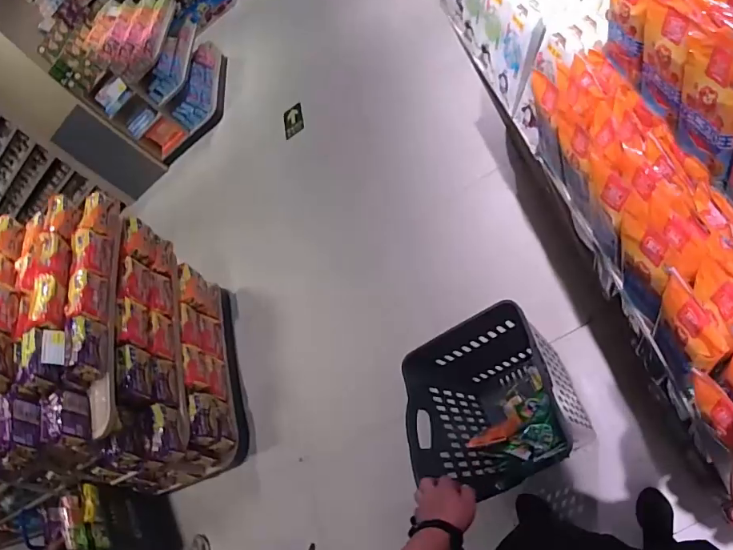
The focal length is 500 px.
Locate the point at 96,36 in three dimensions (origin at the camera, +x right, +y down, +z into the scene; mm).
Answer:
(-2080, -1597, 2872)

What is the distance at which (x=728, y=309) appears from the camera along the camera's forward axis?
525 mm

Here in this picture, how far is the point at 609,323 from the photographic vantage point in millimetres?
1534

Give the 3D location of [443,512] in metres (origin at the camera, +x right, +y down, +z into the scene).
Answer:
(0.100, 0.370, 0.701)

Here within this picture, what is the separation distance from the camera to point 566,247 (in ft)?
5.873

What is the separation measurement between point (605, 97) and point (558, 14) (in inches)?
10.03

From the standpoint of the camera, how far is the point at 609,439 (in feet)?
4.587

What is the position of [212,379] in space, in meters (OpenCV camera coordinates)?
(-0.713, 0.466, 2.121)

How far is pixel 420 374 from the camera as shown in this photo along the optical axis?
4.554 feet

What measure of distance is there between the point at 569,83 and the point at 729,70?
33.2 centimetres

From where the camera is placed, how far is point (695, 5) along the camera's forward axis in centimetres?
53.3

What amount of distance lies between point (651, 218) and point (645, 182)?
0.066 m

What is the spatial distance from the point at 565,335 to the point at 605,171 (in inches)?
42.39

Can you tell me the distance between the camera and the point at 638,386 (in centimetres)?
135.4

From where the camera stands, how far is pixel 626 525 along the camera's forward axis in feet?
4.230

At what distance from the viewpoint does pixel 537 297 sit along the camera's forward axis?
1.769 metres

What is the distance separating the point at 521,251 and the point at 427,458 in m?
1.018
